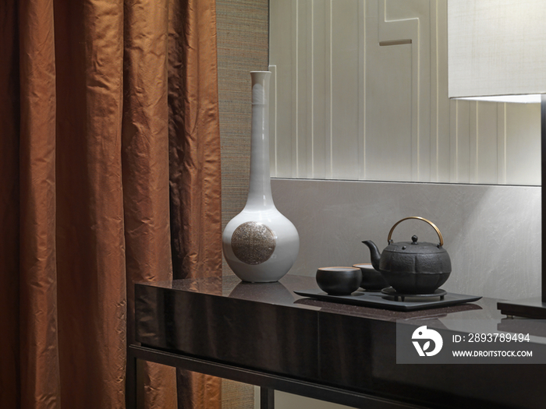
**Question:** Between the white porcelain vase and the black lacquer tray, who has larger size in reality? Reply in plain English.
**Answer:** Going by longest dimension, the larger of the white porcelain vase and the black lacquer tray is the white porcelain vase.

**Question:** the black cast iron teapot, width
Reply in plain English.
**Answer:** The black cast iron teapot is approximately 0.19 m in width.

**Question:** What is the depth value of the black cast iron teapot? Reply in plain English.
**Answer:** The picture puts the black cast iron teapot at a depth of 1.95 m.

